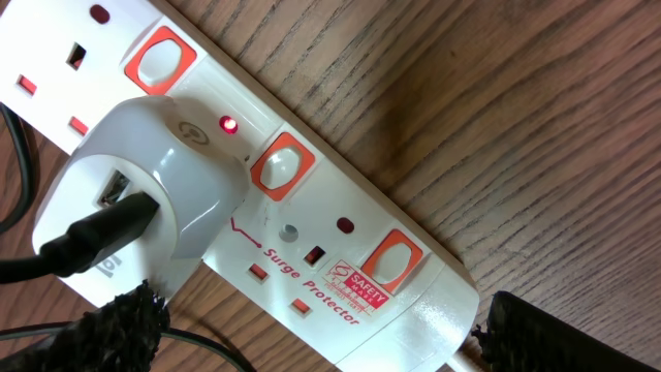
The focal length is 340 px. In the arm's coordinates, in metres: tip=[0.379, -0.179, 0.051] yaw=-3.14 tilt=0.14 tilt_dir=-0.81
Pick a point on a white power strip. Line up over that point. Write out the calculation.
White power strip: at (320, 249)
Spot straight below the gripper: (335, 252)
Offset right in the image ≈ -0.005 m
Offset up in the image ≈ 0.001 m
Image right, in the arm's axes = (cos(yaw), sin(yaw)) = (cos(-3.14), sin(-3.14)) = (-1.000, -0.002)
Image up, in the arm's axes = (-sin(yaw), cos(yaw)) = (0.002, -1.000)
Move = offset right × image right + offset up × image up = -0.005 × (-1.000, -0.002) + 0.001 × (0.002, -1.000) = (0.005, -0.001) m
Goal = tip + move = (0.379, -0.179) + (0.005, -0.001) = (0.384, -0.180) m
Length of the move = √(0.005² + (-0.001)²) = 0.005 m
Lined up to begin with (within 0.02 m)? 0.005 < 0.02, so yes
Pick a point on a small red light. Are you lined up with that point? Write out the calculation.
Small red light: at (228, 123)
Spot straight below the gripper: (335, 252)
Offset right in the image ≈ -0.038 m
Offset up in the image ≈ 0.046 m
Image right, in the arm's axes = (cos(yaw), sin(yaw)) = (cos(-3.14), sin(-3.14)) = (-1.000, -0.002)
Image up, in the arm's axes = (-sin(yaw), cos(yaw)) = (0.002, -1.000)
Move = offset right × image right + offset up × image up = -0.038 × (-1.000, -0.002) + 0.046 × (0.002, -1.000) = (0.038, -0.046) m
Goal = tip + move = (0.379, -0.179) + (0.038, -0.046) = (0.417, -0.225) m
Length of the move = √(0.038² + (-0.046)²) = 0.060 m
Lined up (within 0.02 m)? 0.060 ≥ 0.02, so no
